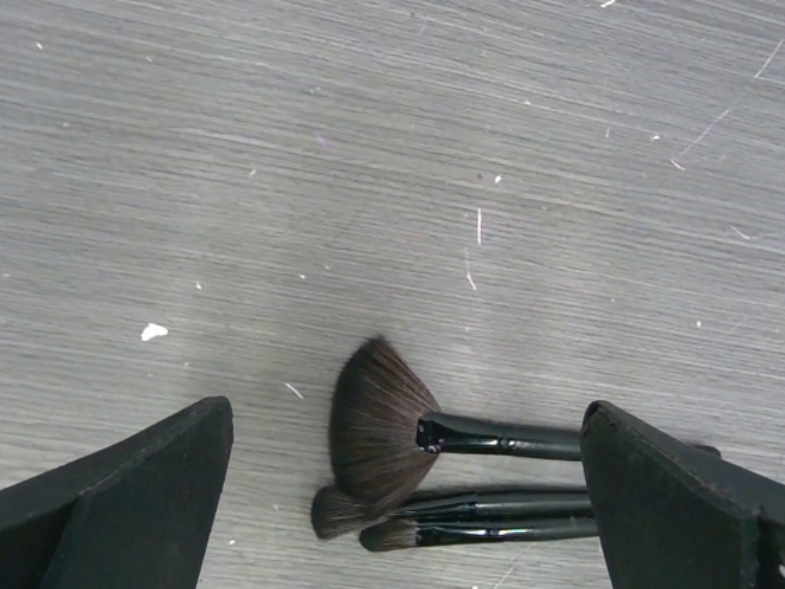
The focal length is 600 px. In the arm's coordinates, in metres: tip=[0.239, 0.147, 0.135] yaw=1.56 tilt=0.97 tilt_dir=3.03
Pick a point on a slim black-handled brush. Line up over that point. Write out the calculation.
Slim black-handled brush: at (402, 534)
Spot straight below the gripper: (366, 404)
Error right in the picture ≈ 0.017 m
Error up in the picture ≈ -0.056 m
Picture right, in the arm's axes = (cos(yaw), sin(yaw)) = (cos(1.56), sin(1.56)) = (0.011, 1.000)
Picture up, in the arm's axes = (-sin(yaw), cos(yaw)) = (-1.000, 0.011)
Move = error right × picture right + error up × picture up = 0.017 × (0.011, 1.000) + (-0.056) × (-1.000, 0.011) = (0.056, 0.016) m
Goal = tip + move = (0.239, 0.147) + (0.056, 0.016) = (0.295, 0.163) m
Distance to move = √(0.056² + 0.016²) = 0.058 m
Lined up already (within 0.02 m)? 0.058 ≥ 0.02, so no
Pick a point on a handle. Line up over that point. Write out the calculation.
Handle: at (496, 506)
Spot straight below the gripper: (366, 404)
Error right in the picture ≈ 0.059 m
Error up in the picture ≈ -0.045 m
Picture right, in the arm's axes = (cos(yaw), sin(yaw)) = (cos(1.56), sin(1.56)) = (0.011, 1.000)
Picture up, in the arm's axes = (-sin(yaw), cos(yaw)) = (-1.000, 0.011)
Move = error right × picture right + error up × picture up = 0.059 × (0.011, 1.000) + (-0.045) × (-1.000, 0.011) = (0.046, 0.059) m
Goal = tip + move = (0.239, 0.147) + (0.046, 0.059) = (0.285, 0.206) m
Distance to move = √(0.046² + 0.059²) = 0.075 m
Lined up already (within 0.02 m)? 0.075 ≥ 0.02, so no
